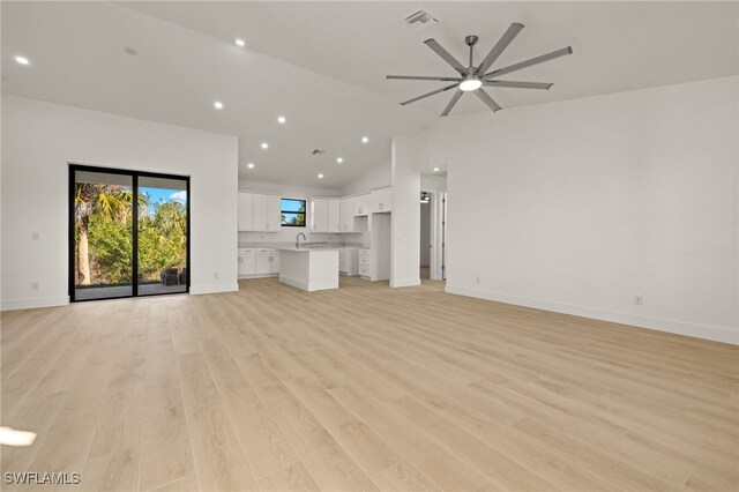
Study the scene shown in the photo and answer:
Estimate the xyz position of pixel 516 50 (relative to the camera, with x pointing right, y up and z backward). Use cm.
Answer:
(172, 229, -351)

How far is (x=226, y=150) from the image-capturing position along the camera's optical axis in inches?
247

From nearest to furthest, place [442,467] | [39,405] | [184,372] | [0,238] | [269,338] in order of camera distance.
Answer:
[442,467] < [39,405] < [184,372] < [269,338] < [0,238]

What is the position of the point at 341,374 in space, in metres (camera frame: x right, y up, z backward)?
(-0.23, -1.05, -2.44)

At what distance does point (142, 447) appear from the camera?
5.11 ft

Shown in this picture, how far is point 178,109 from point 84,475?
5.57 metres

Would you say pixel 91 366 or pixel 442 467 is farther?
pixel 91 366

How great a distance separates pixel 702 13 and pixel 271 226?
843 centimetres

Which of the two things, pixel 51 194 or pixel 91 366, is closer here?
pixel 91 366

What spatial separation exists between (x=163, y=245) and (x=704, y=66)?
8562 mm

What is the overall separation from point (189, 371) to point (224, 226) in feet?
14.1

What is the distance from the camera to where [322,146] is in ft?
23.4

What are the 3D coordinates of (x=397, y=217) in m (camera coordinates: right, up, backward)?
(0.66, 0.66, -7.01)

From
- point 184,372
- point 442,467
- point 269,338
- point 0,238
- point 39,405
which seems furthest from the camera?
point 0,238

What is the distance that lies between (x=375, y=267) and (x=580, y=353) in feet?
18.2

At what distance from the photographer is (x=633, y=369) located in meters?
2.62

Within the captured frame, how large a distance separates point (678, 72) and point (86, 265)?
9159 mm

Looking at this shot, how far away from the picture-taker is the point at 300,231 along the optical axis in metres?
9.37

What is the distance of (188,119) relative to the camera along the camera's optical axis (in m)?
5.59

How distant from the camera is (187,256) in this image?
19.4 feet

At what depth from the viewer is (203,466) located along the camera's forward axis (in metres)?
1.43

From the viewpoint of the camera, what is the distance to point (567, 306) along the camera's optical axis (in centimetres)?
461
